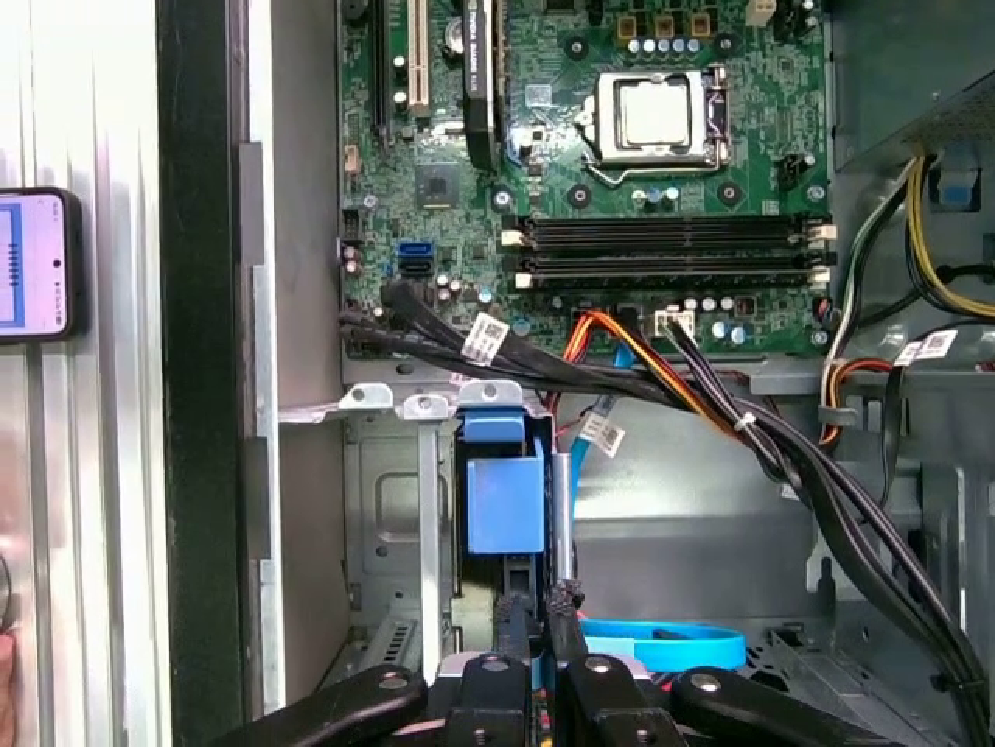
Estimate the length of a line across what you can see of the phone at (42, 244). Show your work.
True size ≈ 7.9 cm
Endpoints: (42, 187), (42, 340)
Apparent size = 340 − 187 = 153 px
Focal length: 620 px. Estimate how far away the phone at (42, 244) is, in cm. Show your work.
Distance = focal length × true size ÷ apparent size = 620 × 7.9 ÷ 153 = 32.0 cm
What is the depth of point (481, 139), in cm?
24.9
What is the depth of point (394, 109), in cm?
30.6
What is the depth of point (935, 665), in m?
0.198
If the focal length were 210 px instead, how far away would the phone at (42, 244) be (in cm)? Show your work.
Distance = focal length × true size ÷ apparent size = 210 × 7.9 ÷ 153 = 10.8 cm
